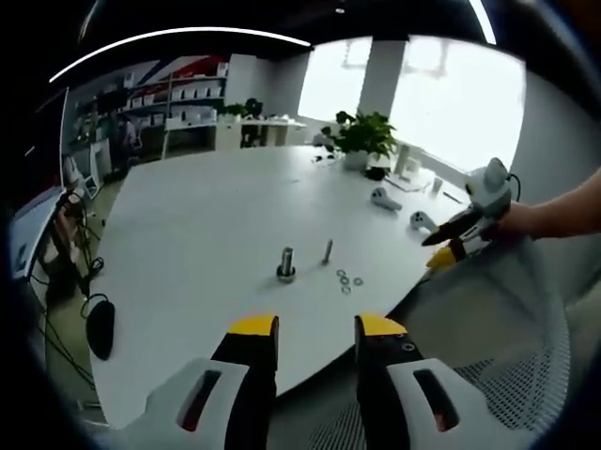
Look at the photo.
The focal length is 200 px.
**Can you tell how much farther the camera is from point 357,66 than from point 297,272?**
Point 357,66 sits 2.32 metres further back.

**depth from camera for point 249,135**
Estimated at 3.69 metres.

**How much distance separates the camera from point 384,166?**
Roughly 1.18 metres.

